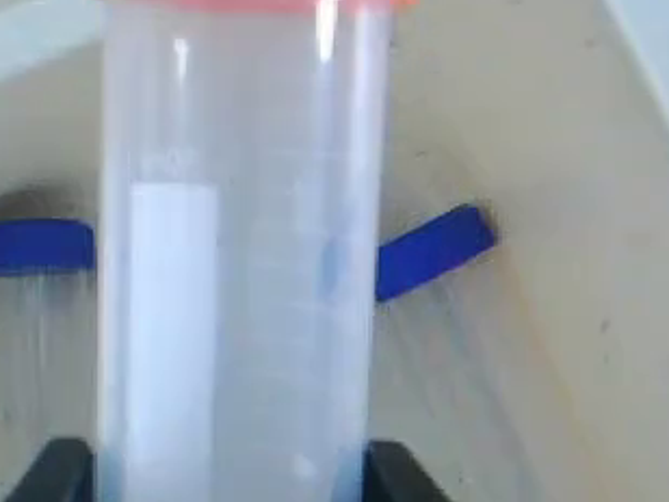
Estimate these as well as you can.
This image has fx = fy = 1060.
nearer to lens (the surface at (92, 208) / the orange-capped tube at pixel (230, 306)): the orange-capped tube at pixel (230, 306)
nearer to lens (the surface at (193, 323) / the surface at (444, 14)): the surface at (193, 323)
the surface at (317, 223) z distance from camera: 3.5 in
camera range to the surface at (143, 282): 3.6 in
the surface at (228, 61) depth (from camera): 3.4 in
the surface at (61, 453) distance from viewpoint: 3.9 in
